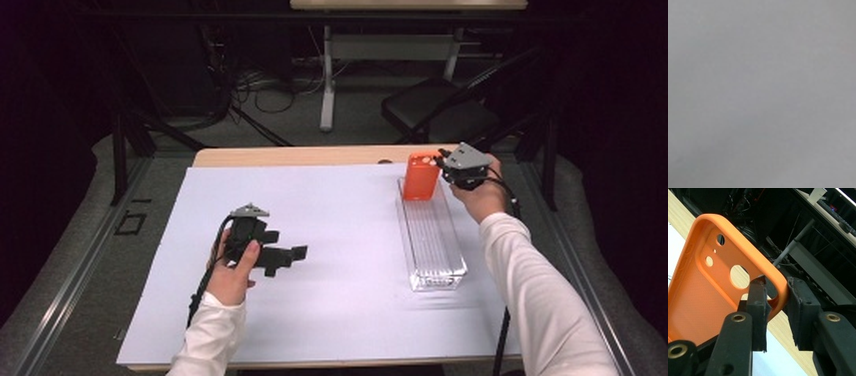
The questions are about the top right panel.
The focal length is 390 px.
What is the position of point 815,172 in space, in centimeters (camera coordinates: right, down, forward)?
(3.3, 4.9, 24.1)

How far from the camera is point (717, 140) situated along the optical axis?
22.8 cm

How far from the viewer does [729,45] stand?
0.26m

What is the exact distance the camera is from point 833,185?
241 mm

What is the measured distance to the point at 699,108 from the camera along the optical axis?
0.23 m

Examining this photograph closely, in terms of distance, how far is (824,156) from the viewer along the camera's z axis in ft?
0.82

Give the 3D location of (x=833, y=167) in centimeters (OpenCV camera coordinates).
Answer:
(4.5, 4.6, 24.7)

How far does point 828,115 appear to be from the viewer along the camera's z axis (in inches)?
10.42

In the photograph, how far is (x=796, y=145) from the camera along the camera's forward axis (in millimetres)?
245

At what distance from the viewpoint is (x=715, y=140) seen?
0.747ft

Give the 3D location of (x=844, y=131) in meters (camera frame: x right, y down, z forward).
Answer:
(0.055, 0.025, 0.263)

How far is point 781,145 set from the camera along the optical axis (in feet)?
0.79

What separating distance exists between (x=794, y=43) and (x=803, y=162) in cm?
8.9
